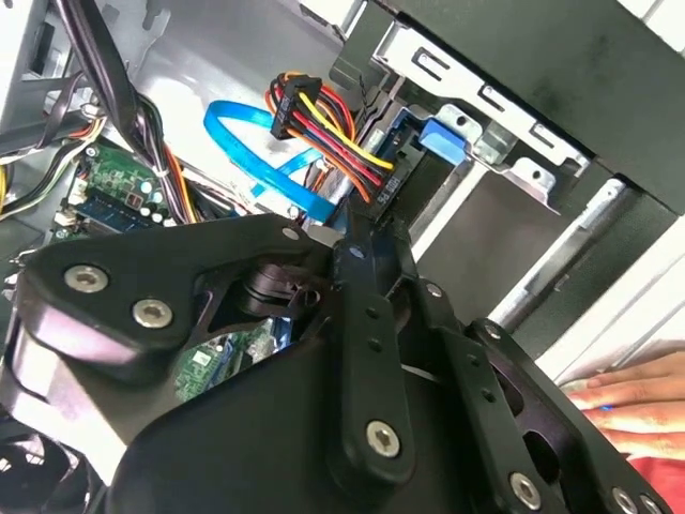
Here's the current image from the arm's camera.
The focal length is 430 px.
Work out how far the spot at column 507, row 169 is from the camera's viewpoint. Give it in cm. ~15.8 cm
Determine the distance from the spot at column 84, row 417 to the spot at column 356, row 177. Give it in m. ~0.119 m
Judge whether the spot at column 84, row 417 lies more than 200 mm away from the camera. no
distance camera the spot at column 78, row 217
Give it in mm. ~302 mm
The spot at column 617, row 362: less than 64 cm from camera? yes
